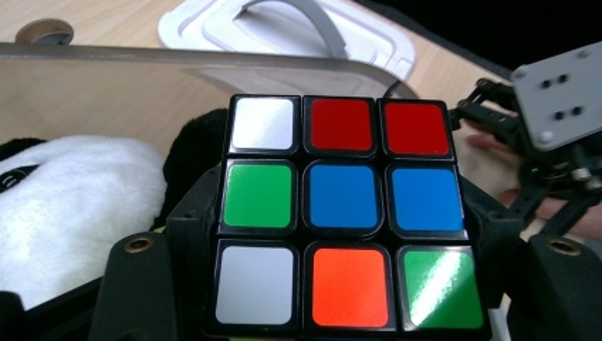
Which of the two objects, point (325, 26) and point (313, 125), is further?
point (325, 26)

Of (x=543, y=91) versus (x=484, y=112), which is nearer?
(x=543, y=91)

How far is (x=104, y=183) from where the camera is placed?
0.125m

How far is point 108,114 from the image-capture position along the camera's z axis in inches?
10.51

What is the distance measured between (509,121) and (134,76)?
0.322 meters

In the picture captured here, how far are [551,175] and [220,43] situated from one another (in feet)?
0.974

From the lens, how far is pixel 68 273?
0.286 ft

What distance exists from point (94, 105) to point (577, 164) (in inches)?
14.02

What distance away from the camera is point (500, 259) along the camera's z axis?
0.073 meters

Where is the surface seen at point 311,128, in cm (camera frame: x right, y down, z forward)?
(0.3, -1.2, 8.6)

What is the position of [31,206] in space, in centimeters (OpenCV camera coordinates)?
(-9.7, 1.3, 11.0)

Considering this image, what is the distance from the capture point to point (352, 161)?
0.082m

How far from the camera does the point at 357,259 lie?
0.234 ft

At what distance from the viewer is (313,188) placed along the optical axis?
0.259 feet

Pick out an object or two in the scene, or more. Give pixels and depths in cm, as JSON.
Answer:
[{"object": "box", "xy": [107, 91], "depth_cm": 27.7}, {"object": "cube", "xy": [341, 213], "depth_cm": 7.6}]

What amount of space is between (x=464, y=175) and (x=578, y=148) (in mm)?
113

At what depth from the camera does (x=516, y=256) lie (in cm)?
7.2

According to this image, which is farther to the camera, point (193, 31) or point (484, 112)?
point (193, 31)
